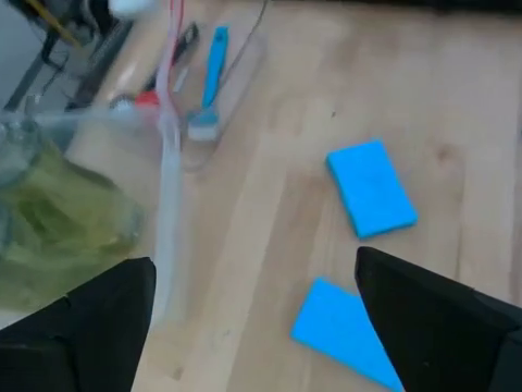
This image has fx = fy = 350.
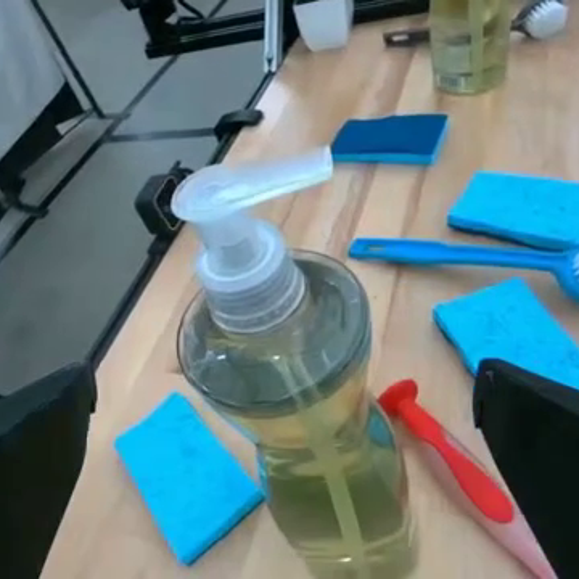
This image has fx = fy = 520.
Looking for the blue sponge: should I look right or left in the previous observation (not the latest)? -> right
